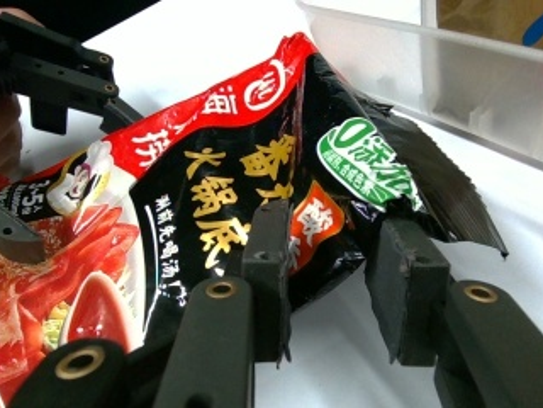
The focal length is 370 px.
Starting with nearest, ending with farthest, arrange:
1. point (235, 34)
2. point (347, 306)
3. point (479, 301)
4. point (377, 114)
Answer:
point (479, 301)
point (377, 114)
point (347, 306)
point (235, 34)

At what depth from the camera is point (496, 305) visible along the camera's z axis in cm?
6.2

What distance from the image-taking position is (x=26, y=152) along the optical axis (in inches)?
11.64

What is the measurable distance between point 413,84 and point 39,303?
0.165 m

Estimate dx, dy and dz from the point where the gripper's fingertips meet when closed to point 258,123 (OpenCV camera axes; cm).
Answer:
(-2.0, -3.9, 3.8)

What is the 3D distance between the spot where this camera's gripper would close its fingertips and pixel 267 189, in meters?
0.021

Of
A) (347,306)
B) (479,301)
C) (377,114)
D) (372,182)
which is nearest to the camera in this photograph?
(479,301)

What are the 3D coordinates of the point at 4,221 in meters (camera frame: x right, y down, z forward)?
(-0.105, 0.007, 0.151)

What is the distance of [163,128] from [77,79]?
66 mm

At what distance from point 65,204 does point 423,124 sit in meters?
0.175

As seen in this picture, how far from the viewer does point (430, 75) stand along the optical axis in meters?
0.148

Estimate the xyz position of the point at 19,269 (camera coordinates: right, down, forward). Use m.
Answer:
(-0.102, 0.026, 0.155)

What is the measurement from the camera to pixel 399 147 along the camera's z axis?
9.6cm

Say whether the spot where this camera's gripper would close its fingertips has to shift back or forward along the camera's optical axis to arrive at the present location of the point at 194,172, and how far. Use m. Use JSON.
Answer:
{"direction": "forward", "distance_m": 0.021}

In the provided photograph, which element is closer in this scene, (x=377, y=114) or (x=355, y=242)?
(x=355, y=242)

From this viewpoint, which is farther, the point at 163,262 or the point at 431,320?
the point at 163,262

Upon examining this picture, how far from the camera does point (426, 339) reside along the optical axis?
71 millimetres

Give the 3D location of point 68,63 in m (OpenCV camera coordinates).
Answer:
(-0.113, -0.078, 0.211)

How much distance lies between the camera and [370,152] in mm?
94

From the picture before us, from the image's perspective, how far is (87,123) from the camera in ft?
0.954

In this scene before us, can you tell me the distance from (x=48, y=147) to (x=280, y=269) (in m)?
0.282

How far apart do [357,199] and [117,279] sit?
0.229 feet

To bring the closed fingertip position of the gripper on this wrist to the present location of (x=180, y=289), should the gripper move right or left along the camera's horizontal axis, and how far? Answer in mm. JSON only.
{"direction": "left", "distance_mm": 39}

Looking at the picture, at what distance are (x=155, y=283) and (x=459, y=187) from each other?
0.271ft

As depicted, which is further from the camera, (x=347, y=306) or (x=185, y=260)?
(x=347, y=306)

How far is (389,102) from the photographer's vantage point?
0.607ft

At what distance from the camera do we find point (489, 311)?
0.060 m
